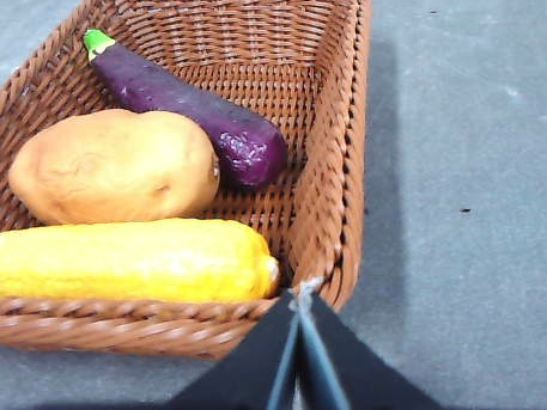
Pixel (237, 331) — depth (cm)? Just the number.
16.6
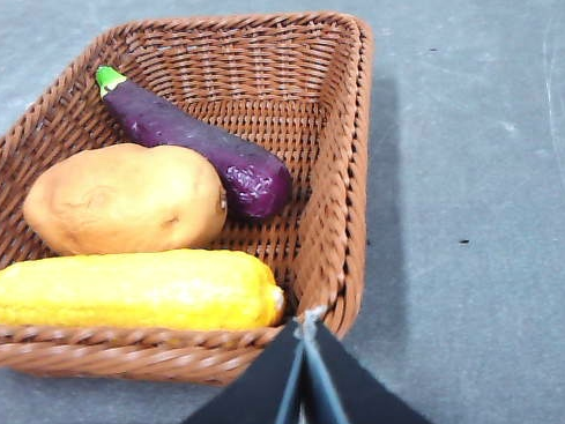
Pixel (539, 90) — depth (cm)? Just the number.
38.6
